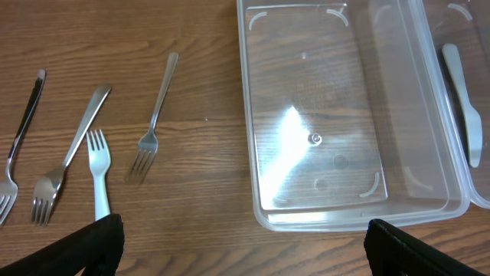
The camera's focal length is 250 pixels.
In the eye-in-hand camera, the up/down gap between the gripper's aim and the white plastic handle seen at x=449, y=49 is 32 millimeters up.
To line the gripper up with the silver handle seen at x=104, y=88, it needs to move 186 millimeters left.
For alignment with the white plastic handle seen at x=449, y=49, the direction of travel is right.
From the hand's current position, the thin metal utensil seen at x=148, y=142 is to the left.
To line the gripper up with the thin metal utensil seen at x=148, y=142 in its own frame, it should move 121 millimeters left and 69 millimeters down.
